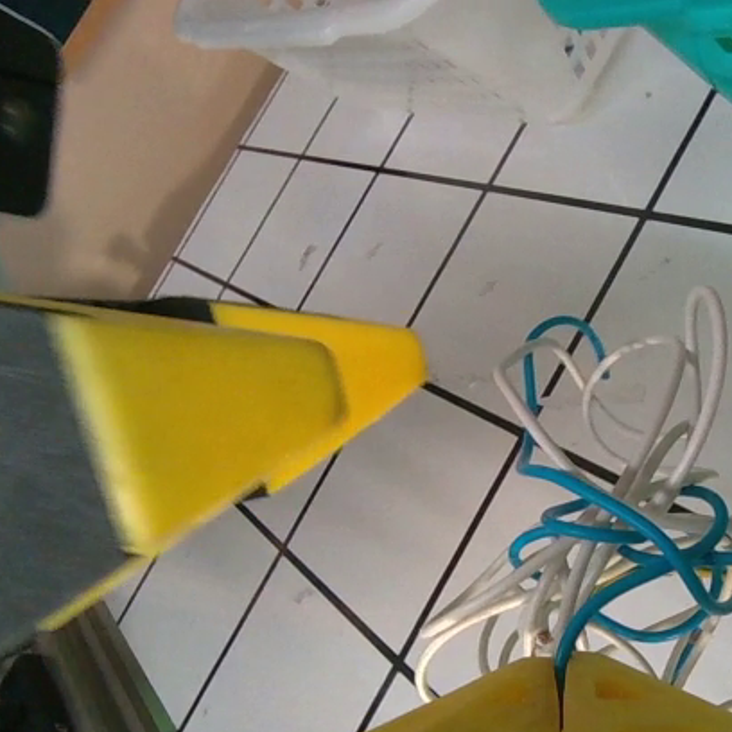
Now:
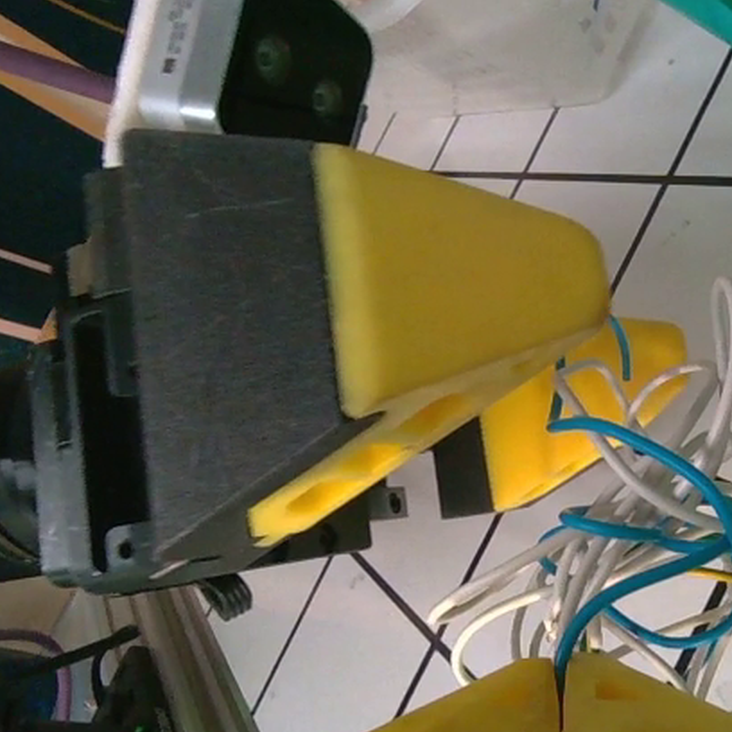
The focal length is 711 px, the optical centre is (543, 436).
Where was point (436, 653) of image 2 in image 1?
[397, 670]
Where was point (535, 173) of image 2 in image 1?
[501, 186]
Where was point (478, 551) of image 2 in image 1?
[442, 572]
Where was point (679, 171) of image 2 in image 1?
[657, 207]
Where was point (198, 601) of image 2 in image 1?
[106, 609]
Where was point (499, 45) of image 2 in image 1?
[486, 60]
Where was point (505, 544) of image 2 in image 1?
[473, 567]
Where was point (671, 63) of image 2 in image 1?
[649, 96]
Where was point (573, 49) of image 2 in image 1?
[555, 71]
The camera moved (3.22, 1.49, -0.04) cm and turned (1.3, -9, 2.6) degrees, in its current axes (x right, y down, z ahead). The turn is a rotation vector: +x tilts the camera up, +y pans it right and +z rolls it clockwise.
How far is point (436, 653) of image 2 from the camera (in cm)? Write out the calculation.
Match in image 1: (397, 670)
Lens distortion: small
Corrected for the turn = (397, 670) rotated by (-1.3, 9, -2.6) degrees = (521, 687)
Disparity in x = 521 - 436 = 85 px
Pixels from centre = 521 - 543 = -22 px
Depth = (focal length * move right - pixels from centre * move ahead) / disparity = (711 * 3.22 - (-22) * (-0.04)) / 85 = (2289.42 - 0.88) / 85 = 2288.54 / 85 = 26.9 cm
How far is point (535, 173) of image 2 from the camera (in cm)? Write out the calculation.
Match in image 1: (501, 186)
Lens distortion: small
Corrected for the turn = (501, 186) rotated by (-1.3, 9, -2.6) degrees = (602, 203)
Disparity in x = 602 - 535 = 67 px
Pixels from centre = 602 - 543 = 59 px
Depth = (focal length * move right - pixels from centre * move ahead) / disparity = (711 * 3.22 - 59 * (-0.04)) / 67 = (2289.42 - (-2.36)) / 67 = 2291.78 / 67 = 34.2 cm
